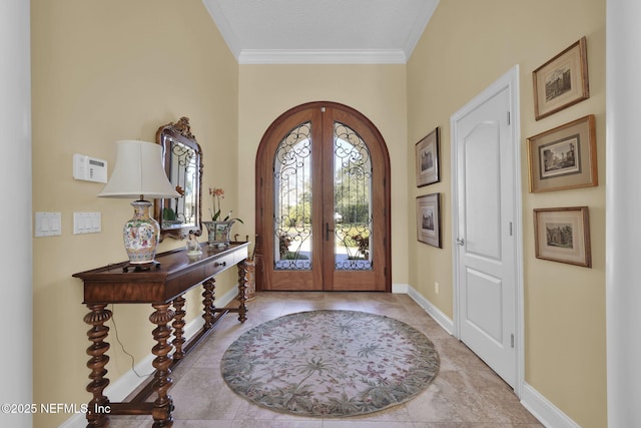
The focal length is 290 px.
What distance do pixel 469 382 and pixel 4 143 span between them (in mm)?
2911

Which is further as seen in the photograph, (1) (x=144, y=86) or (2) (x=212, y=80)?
(2) (x=212, y=80)

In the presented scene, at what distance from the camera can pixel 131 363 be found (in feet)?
6.66

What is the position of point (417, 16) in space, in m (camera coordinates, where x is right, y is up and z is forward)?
(1.19, 2.43, 3.59)

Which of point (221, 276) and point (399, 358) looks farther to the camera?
point (221, 276)

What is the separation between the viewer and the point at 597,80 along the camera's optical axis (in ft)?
4.53

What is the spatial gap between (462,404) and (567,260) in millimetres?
1107

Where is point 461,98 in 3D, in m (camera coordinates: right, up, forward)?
(1.31, 1.08, 2.71)

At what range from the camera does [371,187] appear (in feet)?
14.5

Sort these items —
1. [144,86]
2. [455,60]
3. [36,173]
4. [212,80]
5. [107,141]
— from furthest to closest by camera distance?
[212,80], [455,60], [144,86], [107,141], [36,173]

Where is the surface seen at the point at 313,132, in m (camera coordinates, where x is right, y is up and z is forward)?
(-0.10, 1.23, 4.41)

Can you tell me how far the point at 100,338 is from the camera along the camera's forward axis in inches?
62.1

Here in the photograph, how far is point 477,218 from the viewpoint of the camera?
2.49 meters

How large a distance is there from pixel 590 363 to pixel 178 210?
2991 mm

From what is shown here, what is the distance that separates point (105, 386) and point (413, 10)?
451 cm

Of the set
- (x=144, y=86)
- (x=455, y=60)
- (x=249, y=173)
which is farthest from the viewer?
(x=249, y=173)

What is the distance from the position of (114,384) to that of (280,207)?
9.53 feet

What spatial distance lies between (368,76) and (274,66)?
55.9 inches

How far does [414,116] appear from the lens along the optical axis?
4.06 m

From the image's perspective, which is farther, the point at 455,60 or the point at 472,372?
the point at 455,60

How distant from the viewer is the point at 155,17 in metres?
2.30

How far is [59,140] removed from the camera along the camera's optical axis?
150cm

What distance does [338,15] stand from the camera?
11.7ft
